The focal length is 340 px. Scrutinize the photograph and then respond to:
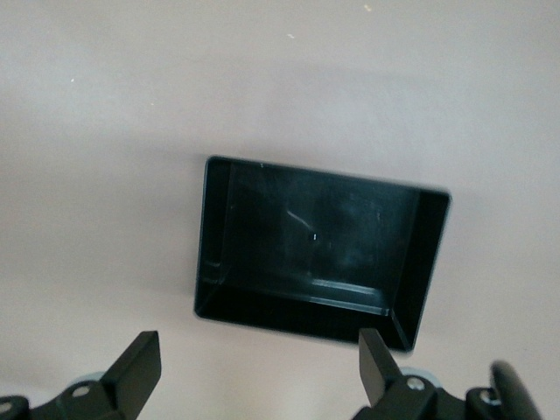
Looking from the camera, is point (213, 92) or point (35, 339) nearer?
point (213, 92)

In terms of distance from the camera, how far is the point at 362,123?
1.700 ft

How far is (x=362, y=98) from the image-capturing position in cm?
51.0

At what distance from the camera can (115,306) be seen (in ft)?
2.092

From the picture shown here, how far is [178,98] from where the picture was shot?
1.774ft

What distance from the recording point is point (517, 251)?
0.533 m

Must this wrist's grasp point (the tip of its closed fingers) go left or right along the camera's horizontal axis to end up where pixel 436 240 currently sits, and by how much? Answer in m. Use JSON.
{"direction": "right", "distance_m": 0.219}

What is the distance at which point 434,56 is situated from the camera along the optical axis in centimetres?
48.7

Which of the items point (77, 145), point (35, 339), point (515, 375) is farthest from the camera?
point (35, 339)

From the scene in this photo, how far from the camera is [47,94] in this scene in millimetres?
562

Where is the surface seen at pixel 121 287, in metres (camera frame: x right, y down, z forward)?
(-0.300, 0.142, 0.627)

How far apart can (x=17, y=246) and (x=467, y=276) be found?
0.807m

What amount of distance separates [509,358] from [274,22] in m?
0.671

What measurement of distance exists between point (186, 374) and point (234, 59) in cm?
57.7

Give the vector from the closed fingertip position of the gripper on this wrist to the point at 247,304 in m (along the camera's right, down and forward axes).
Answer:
(-0.045, 0.090, 0.379)

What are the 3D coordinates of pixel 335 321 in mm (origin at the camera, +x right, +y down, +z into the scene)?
(83, 173, 529)

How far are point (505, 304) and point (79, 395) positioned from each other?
2.074ft

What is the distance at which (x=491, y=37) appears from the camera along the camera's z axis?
1.553 ft

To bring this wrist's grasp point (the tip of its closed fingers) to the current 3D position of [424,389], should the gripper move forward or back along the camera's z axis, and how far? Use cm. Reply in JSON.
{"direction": "back", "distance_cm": 6.4}

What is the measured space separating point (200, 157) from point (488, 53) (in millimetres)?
457

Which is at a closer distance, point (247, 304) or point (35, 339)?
point (247, 304)

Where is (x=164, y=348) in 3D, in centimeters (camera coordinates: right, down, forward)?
(-22.6, 26.3, 64.5)

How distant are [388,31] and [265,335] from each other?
1.762 ft

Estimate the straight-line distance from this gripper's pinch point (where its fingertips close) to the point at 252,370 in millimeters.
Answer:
531

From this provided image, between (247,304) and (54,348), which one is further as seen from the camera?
(54,348)

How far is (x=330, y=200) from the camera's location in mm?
547

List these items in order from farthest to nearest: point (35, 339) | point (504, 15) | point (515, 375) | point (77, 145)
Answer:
point (35, 339)
point (77, 145)
point (515, 375)
point (504, 15)
